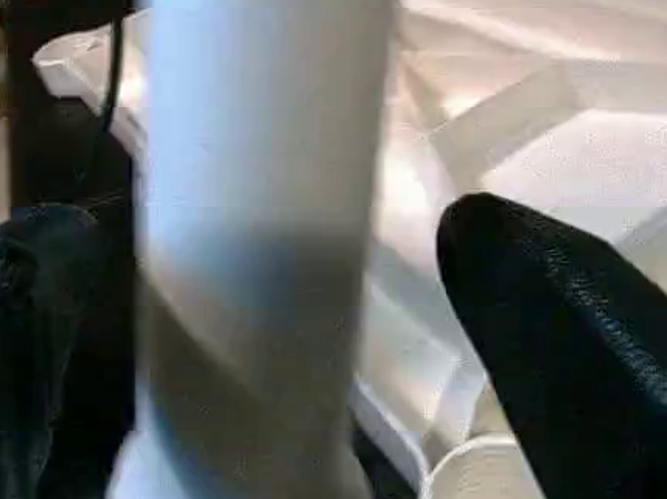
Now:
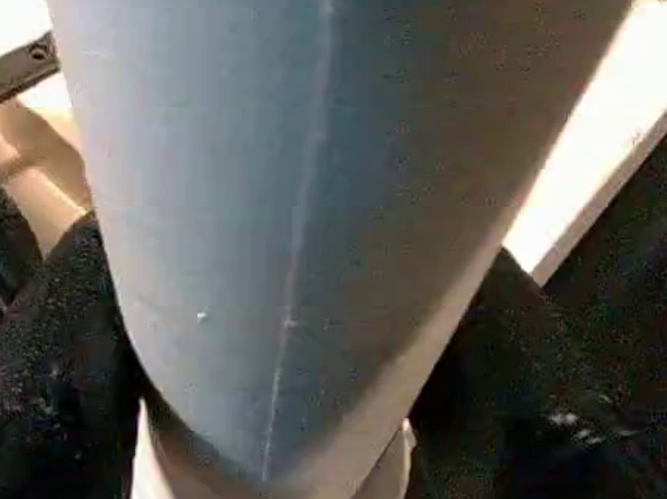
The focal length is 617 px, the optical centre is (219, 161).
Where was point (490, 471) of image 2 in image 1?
on the gripper
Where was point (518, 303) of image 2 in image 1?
on the gripper
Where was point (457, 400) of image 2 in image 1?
on the gripper
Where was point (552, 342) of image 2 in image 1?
on the gripper
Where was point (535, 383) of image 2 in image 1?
on the gripper
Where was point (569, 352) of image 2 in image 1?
on the gripper
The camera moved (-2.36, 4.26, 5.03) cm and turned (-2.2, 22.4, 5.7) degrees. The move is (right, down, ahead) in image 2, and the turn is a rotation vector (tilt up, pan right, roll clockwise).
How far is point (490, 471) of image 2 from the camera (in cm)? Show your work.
Same point in image 1: it moves with the camera, so can't triangulate
Estimated depth ≈ 7.1 cm
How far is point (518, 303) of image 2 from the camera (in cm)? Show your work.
Same point in image 1: it moves with the camera, so can't triangulate
Estimated depth ≈ 8.0 cm
